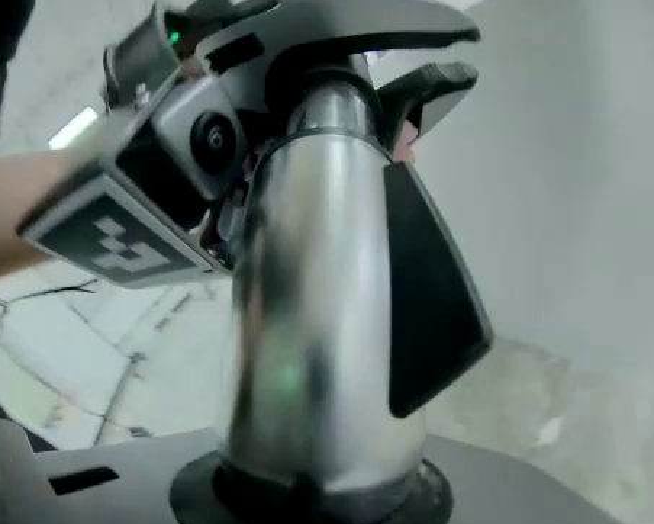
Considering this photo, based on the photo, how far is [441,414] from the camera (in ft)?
1.191

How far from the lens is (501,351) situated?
15.60 inches

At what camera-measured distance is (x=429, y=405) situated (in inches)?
15.36

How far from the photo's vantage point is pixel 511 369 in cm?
35.5

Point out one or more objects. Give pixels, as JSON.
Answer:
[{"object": "chrome wand", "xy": [313, 292]}]
